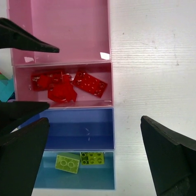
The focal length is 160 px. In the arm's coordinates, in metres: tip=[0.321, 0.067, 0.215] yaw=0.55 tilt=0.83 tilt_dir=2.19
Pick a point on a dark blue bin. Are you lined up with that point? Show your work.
Dark blue bin: pixel (79, 134)
Spot straight below the gripper: (103, 107)
Error right in the image: about -0.055 m
Error up in the image: about -0.065 m
Image right, in the arm's axes = (cos(yaw), sin(yaw)) = (cos(0.55), sin(0.55)) = (0.853, 0.523)
Image up, in the arm's axes = (-sin(yaw), cos(yaw)) = (-0.523, 0.853)
Move = error right * image right + error up * image up = -0.055 * (0.853, 0.523) + (-0.065) * (-0.523, 0.853) = (-0.013, -0.084) m
Goal = tip + move = (0.321, 0.067) + (-0.013, -0.084) = (0.308, -0.017) m
Length of the move = sqrt((-0.013)^2 + (-0.084)^2) = 0.085 m
Lined up (within 0.02 m)? 0.085 >= 0.02, so no
